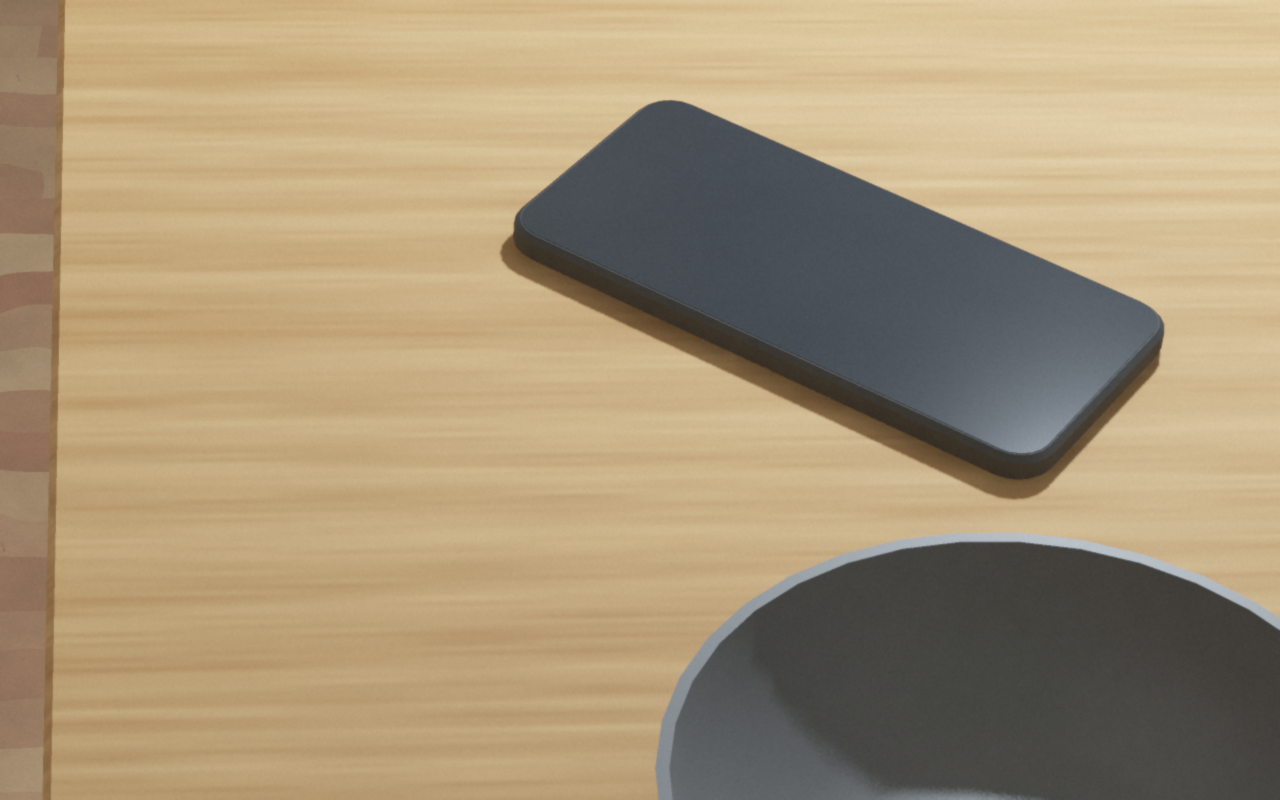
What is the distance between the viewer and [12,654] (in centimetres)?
184.7

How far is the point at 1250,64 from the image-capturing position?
3.822 ft

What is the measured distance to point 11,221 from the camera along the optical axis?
2087mm

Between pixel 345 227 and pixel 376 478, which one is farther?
pixel 345 227

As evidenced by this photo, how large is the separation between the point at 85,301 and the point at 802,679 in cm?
23.4

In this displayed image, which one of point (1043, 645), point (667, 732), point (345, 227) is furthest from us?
point (345, 227)

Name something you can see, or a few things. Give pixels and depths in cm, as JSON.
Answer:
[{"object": "phone", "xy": [843, 287], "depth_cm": 106.2}]

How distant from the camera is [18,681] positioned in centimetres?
183.4

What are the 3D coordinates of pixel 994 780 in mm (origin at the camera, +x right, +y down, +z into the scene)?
(80, 86, 933)

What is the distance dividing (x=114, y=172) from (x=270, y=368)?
0.297 feet

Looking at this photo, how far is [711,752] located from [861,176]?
0.26 meters

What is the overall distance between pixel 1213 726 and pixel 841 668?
0.08 m

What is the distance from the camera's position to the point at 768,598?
91.9 centimetres

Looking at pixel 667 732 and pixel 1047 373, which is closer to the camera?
pixel 667 732

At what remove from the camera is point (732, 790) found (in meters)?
0.90

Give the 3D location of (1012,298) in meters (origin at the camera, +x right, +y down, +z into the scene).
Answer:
(0.096, -0.026, 1.063)

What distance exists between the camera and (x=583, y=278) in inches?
41.97

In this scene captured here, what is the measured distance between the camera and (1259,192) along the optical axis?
3.671 ft
